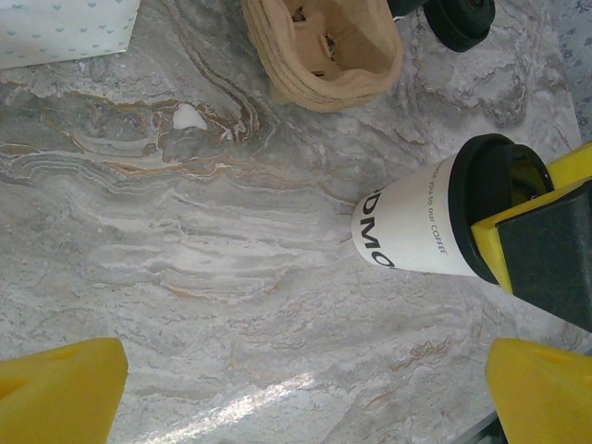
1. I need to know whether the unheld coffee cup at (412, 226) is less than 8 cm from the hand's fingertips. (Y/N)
N
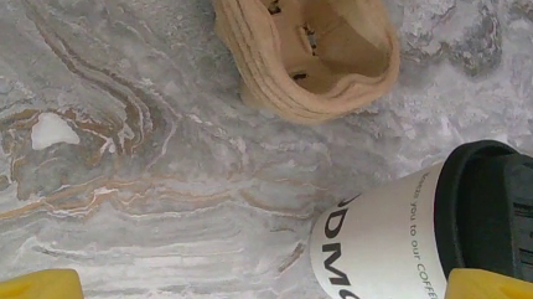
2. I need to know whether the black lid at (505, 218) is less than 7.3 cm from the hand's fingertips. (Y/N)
N
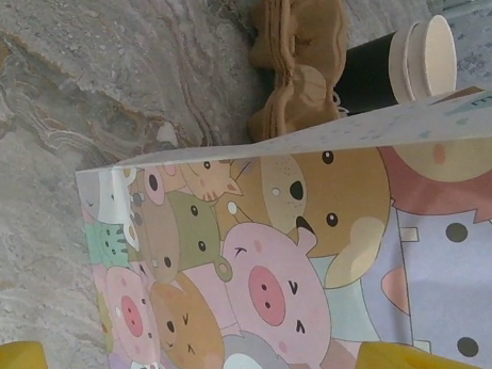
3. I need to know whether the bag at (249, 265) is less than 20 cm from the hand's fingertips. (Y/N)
Y
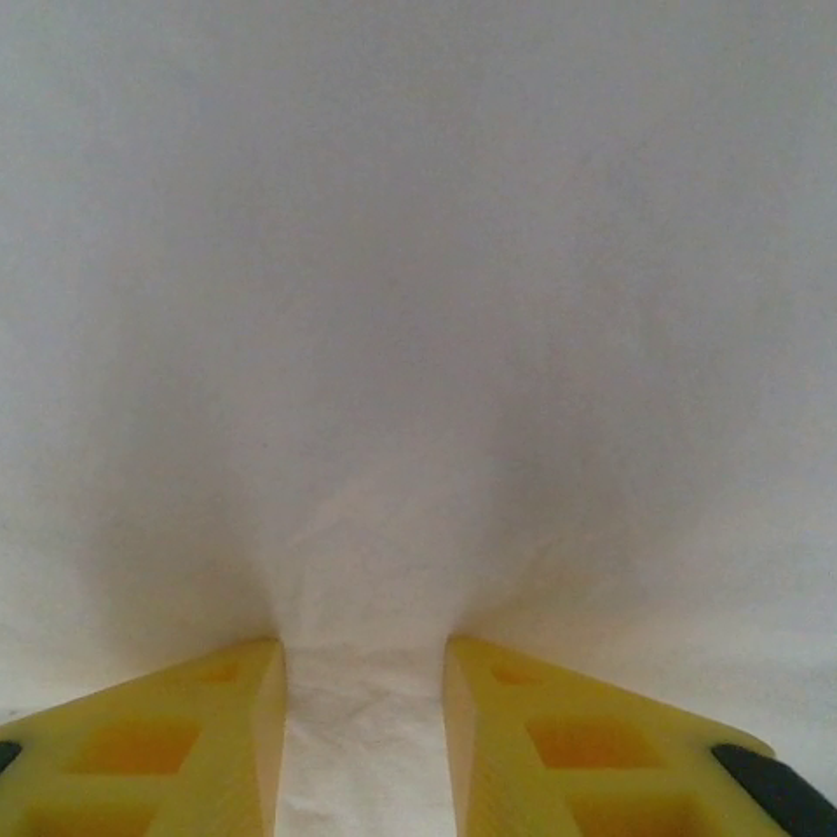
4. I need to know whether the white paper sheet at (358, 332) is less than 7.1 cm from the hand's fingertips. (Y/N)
Y
